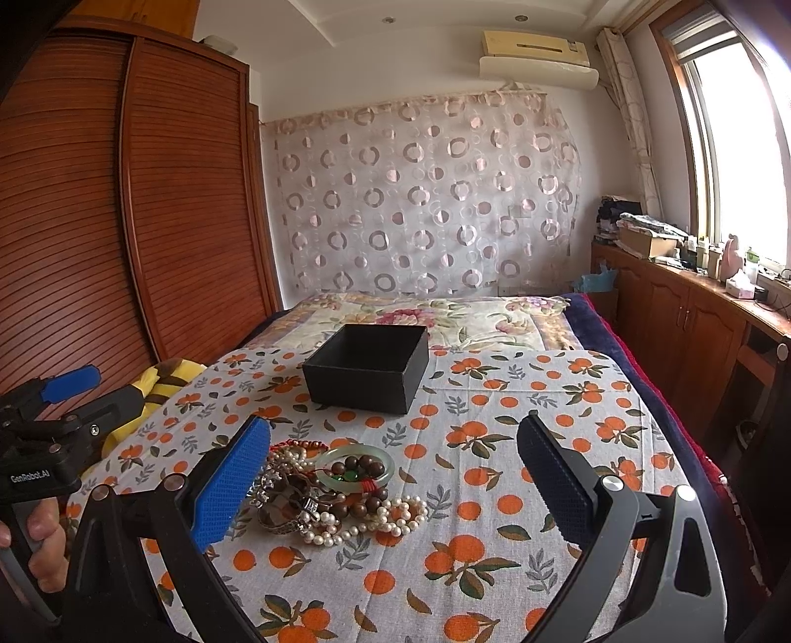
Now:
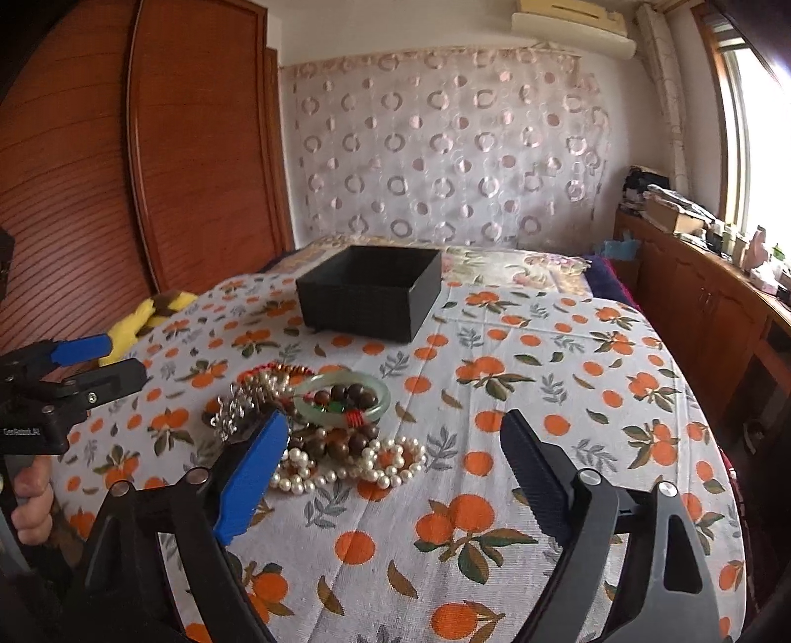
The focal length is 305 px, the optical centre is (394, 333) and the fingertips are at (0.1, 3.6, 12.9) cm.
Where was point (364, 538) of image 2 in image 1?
[385, 575]
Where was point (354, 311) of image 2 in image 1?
[356, 391]
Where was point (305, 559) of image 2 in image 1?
[341, 594]
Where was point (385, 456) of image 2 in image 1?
[395, 512]
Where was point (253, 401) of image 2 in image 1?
[280, 474]
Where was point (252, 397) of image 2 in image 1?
[279, 472]
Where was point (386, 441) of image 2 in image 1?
[394, 500]
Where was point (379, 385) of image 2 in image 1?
[383, 455]
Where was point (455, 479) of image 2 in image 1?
[452, 524]
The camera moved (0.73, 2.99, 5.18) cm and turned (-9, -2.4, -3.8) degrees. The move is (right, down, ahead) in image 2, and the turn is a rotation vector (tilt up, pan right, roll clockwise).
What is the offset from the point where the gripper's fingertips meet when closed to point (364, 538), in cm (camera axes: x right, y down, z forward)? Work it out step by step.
In image 1: (385, 575)
Lens distortion: too large to triangulate
Depth: about 13.9 cm
Right of the camera: about -1.7 cm
Down from the camera: about 11.2 cm
From the fingertips = (right, down, depth) - fingertips = (-1.7, 11.2, 13.9) - (0.1, 3.6, 12.9) = (-1.8, 7.6, 1.0) cm
Would closing now pinch that exact spot? no
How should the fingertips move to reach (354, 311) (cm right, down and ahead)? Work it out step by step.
In image 1: (356, 391)
Lens distortion: small
Without the rotation = (356, 391) rotated by (9, 2.4, 3.8) degrees = (367, 340)
Shift in y = 340 - 311 = 29 px
Pixels from centre = 340 - 333 = 7 px
Depth = (focal length * move down - pixels from centre * move ahead) / shift = (305 * 2.99 - 7 * 5.18) / 29 = (911.95 - 36.26) / 29 = 875.69 / 29 = 30.2 cm
Right of the camera = (x - centre x) * depth / focal length = (354 - 394) * 30.2 / 305 = -4.0 cm
Down from the camera = (y - centre y) * depth / focal length = (311 - 333) * 30.2 / 305 = -2.2 cm
From the fingertips = (right, down, depth) - fingertips = (-4.0, -2.2, 30.2) - (0.1, 3.6, 12.9) = (-4.1, -5.8, 17.3) cm
Would closing now pinch that exact spot? no
